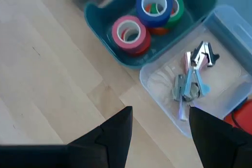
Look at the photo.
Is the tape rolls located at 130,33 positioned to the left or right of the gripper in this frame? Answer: Left.
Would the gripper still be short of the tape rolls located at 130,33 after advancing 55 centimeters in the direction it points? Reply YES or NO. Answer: NO
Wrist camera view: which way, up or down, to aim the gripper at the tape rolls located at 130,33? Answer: Up, toward the tape rolls located at 130,33.
